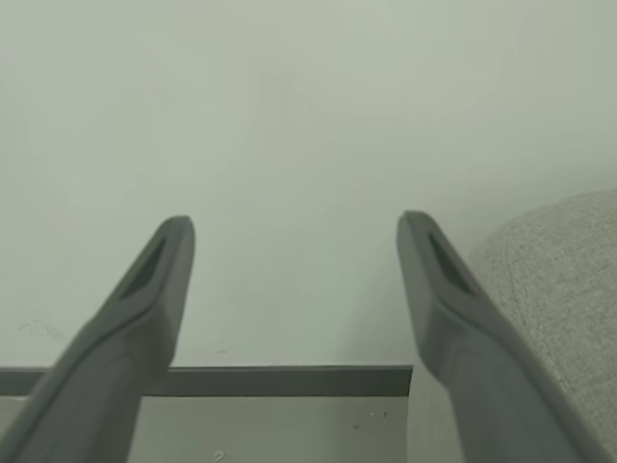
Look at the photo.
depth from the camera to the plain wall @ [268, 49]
I'd say 33.9cm.
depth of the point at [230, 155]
I'd say 39.0cm.
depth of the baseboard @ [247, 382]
I'd say 55.5cm.
